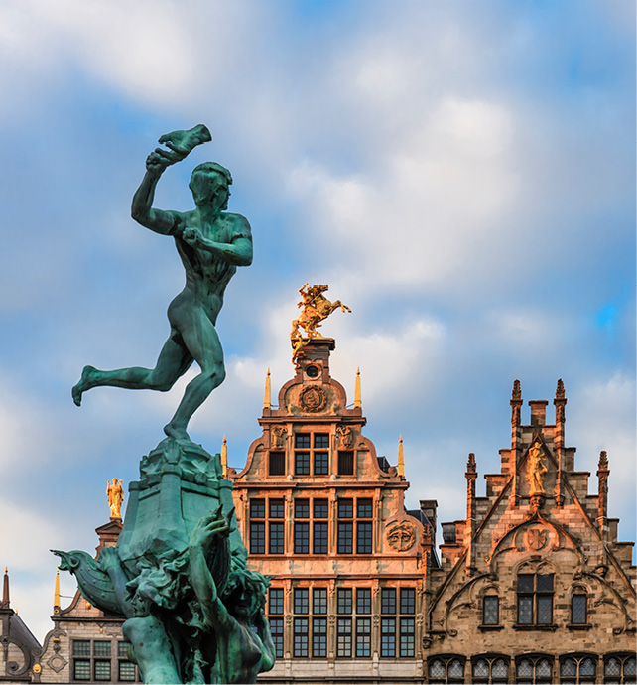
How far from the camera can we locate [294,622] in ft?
144

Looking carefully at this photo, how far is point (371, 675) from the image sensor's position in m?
43.3

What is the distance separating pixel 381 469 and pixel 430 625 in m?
4.24

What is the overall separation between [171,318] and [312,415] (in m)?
27.2

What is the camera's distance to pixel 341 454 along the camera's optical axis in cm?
4459

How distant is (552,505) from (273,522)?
680 cm

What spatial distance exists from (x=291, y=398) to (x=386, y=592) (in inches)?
209

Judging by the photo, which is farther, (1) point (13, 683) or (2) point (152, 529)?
(1) point (13, 683)

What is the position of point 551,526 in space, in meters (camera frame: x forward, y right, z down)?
(44.06, 5.65, 4.47)

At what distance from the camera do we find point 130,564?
1675cm

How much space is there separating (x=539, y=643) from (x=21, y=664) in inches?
492

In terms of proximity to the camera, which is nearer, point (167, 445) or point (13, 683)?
point (167, 445)

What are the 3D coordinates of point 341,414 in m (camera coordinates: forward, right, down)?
(44.81, 0.58, 1.78)

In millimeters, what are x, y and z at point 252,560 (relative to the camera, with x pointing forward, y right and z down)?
(43625, -1585, 5233)

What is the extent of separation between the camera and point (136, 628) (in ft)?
52.6

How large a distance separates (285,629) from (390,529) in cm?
350

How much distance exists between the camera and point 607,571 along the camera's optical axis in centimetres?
4369

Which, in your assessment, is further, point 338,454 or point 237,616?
point 338,454

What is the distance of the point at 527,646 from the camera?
43.2 m

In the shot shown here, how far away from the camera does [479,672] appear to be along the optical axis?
142 feet

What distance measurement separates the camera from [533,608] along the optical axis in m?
43.6
